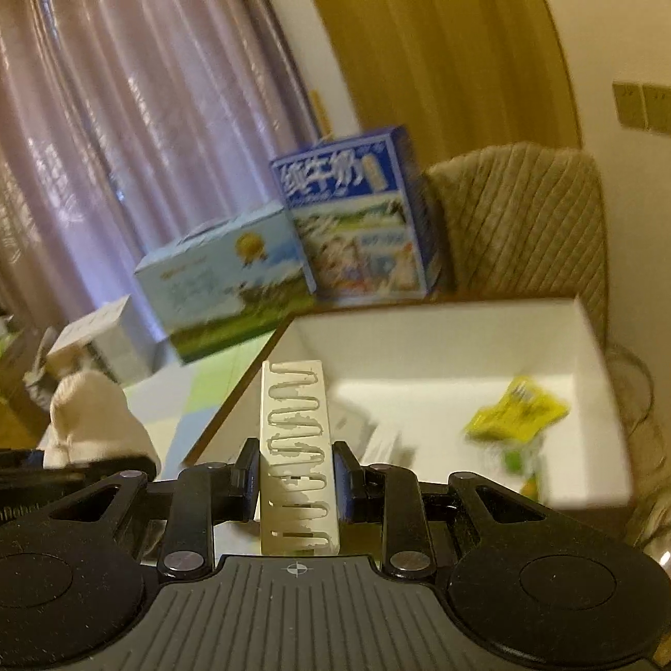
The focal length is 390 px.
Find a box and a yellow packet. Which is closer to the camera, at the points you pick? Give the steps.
Box: at (224, 285), depth: about 63.9 cm
Yellow packet: at (525, 409), depth: about 35.0 cm
Compare the depths: 35.0 < 63.9
Closer to the camera: yellow packet
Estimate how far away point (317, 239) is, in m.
0.656
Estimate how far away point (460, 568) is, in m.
0.053
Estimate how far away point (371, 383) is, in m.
0.498
